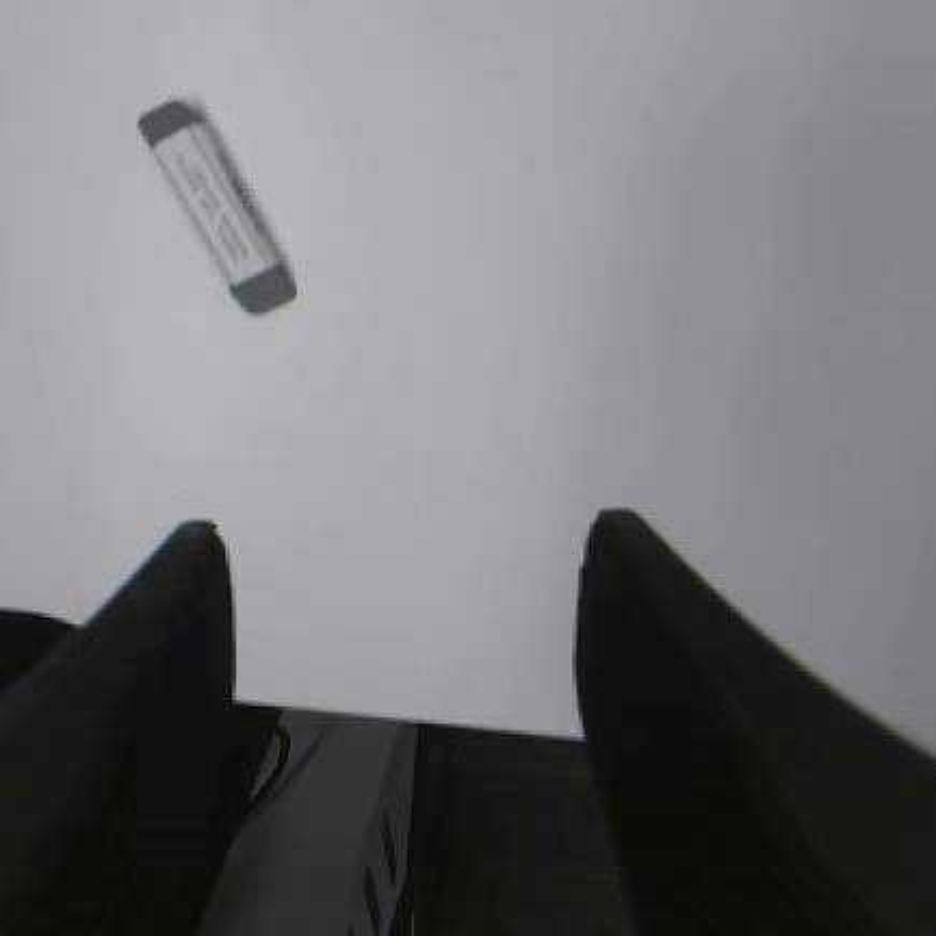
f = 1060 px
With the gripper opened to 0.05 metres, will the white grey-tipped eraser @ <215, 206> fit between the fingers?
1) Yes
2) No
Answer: 1)
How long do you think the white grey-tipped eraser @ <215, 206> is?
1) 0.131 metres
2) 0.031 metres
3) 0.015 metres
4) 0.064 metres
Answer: 4)
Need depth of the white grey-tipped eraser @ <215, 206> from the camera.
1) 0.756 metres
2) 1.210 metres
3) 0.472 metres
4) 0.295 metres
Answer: 4)
